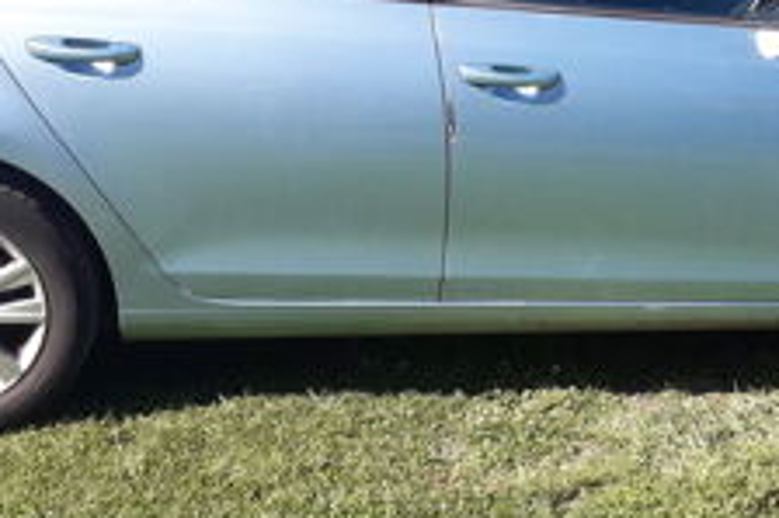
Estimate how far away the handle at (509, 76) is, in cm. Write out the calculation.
Endpoints: (459, 74), (559, 80)
Physical size ~ 21.6 cm
Apparent size = sqrt((559 - 459)**2 + (80 - 74)**2) = 100 px
Focal length ~ 1300 px
Distance = focal length * physical size / apparent size = 1300 * 21.6 / 100 = 280.8 cm
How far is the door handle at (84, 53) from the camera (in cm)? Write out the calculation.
Endpoints: (27, 51), (142, 54)
Physical size ~ 23.7 cm
Apparent size = sqrt((142 - 27)**2 + (54 - 51)**2) = 115 px
Distance = focal length * physical size / apparent size = 1300 * 23.7 / 115 = 267.9 cm
